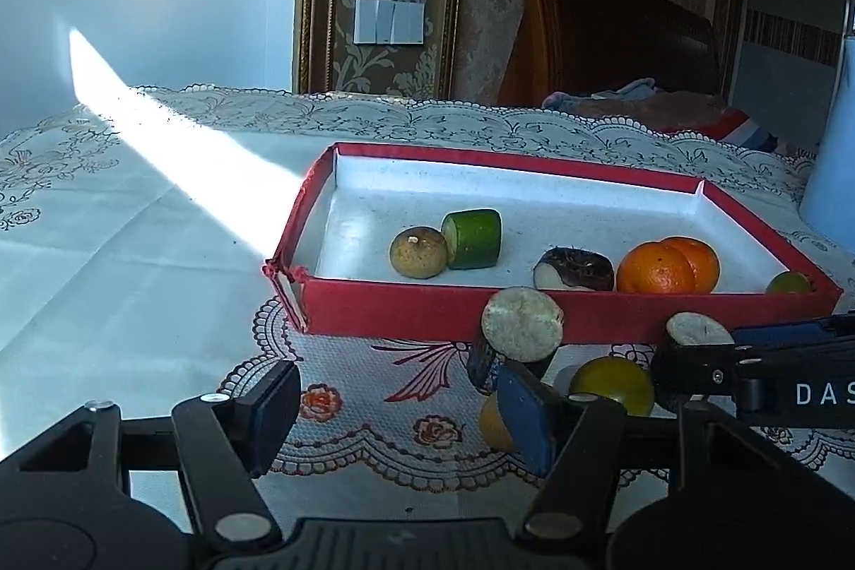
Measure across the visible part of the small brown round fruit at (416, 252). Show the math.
Actual size ~ 2.9 cm
Opposite edges: (389, 252), (446, 252)
Size in the image = 446 - 389 = 57 px
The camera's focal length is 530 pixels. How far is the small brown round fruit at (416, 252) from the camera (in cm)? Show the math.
Distance from the camera = focal length * actual size / size in the image = 530 * 2.9 / 57 = 27.0 cm
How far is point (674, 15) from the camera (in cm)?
187.7
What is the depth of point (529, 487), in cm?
16.5
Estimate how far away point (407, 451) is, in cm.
17.7
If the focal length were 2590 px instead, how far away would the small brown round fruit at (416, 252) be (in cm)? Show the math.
Distance from the camera = focal length * actual size / size in the image = 2590 * 2.9 / 57 = 131.8 cm
